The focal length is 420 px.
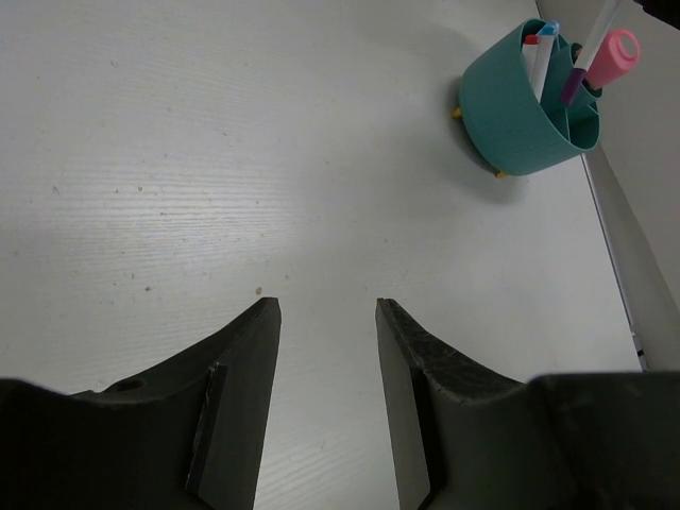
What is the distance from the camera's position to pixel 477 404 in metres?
0.04

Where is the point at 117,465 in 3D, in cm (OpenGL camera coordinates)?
(-2.7, -2.5, -5.0)

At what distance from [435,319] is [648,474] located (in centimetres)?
35.1

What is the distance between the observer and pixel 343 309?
320mm

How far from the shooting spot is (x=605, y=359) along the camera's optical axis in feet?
1.76

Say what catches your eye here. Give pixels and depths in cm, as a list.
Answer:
- white table [213, 159]: 28.7 cm
- teal organiser cup [515, 117]: 40.3 cm
- pink-capped marker [615, 51]: 37.0 cm

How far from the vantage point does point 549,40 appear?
15.02 inches

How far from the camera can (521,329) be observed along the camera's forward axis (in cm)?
44.5

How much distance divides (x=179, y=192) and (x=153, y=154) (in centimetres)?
2.9

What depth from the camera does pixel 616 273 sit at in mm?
634

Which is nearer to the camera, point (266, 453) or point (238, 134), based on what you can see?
point (266, 453)

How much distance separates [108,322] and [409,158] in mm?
294

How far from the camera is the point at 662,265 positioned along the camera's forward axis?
64.0cm

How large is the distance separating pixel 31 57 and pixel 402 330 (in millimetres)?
270

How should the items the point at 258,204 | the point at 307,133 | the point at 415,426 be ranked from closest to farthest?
the point at 415,426 → the point at 258,204 → the point at 307,133

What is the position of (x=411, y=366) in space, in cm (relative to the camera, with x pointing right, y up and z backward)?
(1.4, -2.1, -8.4)

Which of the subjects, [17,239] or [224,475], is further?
[17,239]

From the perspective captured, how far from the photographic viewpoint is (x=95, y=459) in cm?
4.6
